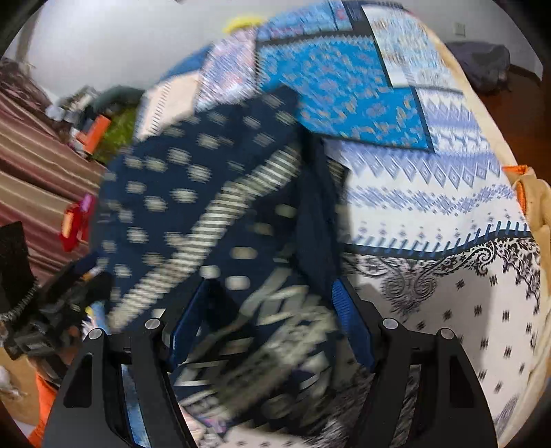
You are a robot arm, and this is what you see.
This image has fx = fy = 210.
Prompt: Pixel column 398, row 234 is how far from pixel column 108, row 124 (meters)?
Response: It comes to 1.677 metres.

Prompt: Tell me if pixel column 183, row 336 is nearer to the camera than 0.1 metres.
Response: yes

Prompt: I need the actual distance from pixel column 183, row 336 to pixel column 299, row 242, not the on-screen one. In meters, please.
Response: approx 0.099 metres

Prompt: What's the depth to pixel column 108, row 124 (meters)?
Response: Maybe 1.037 metres.

Prompt: Judging from the image, how far is pixel column 347, row 192 from pixel column 365, row 231 (meters)?
Response: Roughly 0.038 metres in a straight line.

